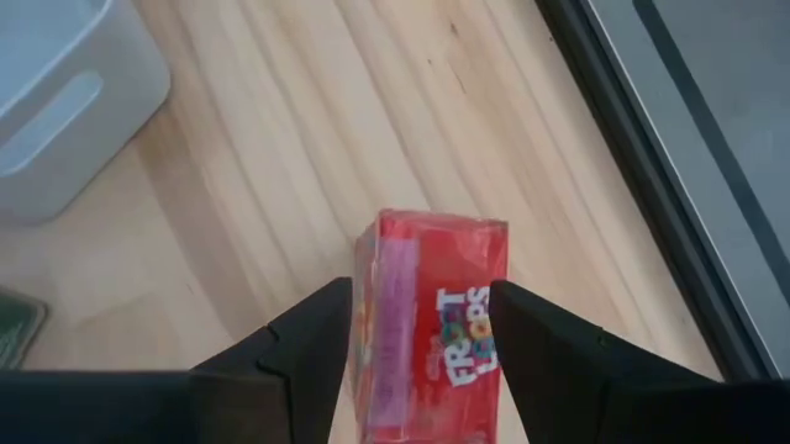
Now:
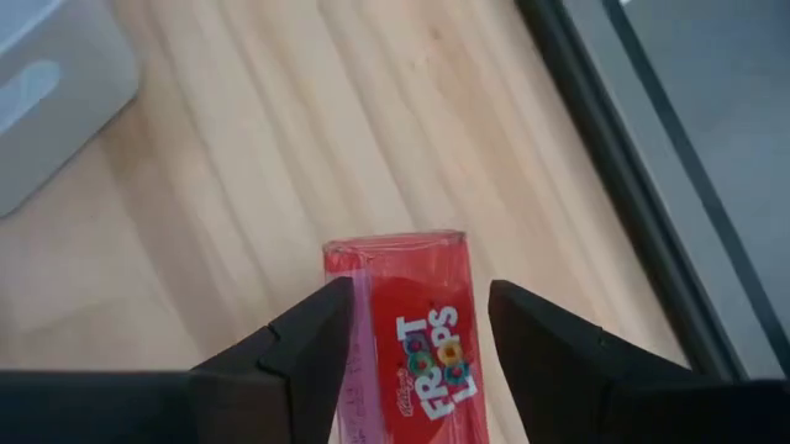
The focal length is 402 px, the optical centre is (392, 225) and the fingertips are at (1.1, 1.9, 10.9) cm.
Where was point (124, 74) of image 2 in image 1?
[156, 80]
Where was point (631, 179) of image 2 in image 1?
[650, 166]
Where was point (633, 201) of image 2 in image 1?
[653, 187]
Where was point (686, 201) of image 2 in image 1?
[708, 185]
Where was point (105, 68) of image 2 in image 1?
[139, 75]
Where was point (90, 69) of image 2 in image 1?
[126, 78]
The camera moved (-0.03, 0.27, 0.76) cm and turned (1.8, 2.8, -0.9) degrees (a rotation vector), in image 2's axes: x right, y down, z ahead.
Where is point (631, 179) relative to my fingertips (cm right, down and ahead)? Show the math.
Same point in image 1: (650, 166)
Lens distortion: small
Without the rotation = (650, 166) rotated by (-1.8, -2.8, 0.9) degrees = (623, 184)
Shift in x = 623 - 631 = -8 px, too small to triangulate
Estimated depth ≈ 26.3 cm
Right of the camera ≈ 15.8 cm
Down from the camera ≈ -3.0 cm
From the fingertips = (right, down, depth) - fingertips = (15.8, -3.0, 26.3) - (1.1, 1.9, 10.9) = (14.7, -4.9, 15.4) cm
Is that point where the fingertips would close? no
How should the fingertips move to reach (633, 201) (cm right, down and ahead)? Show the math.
Same point in image 1: (653, 187)
Lens distortion: small
Without the rotation = (653, 187) rotated by (-1.8, -2.8, 0.9) degrees = (626, 204)
Shift in x = 626 - 633 = -7 px, too small to triangulate
Estimated depth ≈ 26.3 cm
Right of the camera ≈ 16.0 cm
Down from the camera ≈ -1.6 cm
From the fingertips = (right, down, depth) - fingertips = (16.0, -1.6, 26.3) - (1.1, 1.9, 10.9) = (14.9, -3.5, 15.4) cm
Is that point where the fingertips would close? no
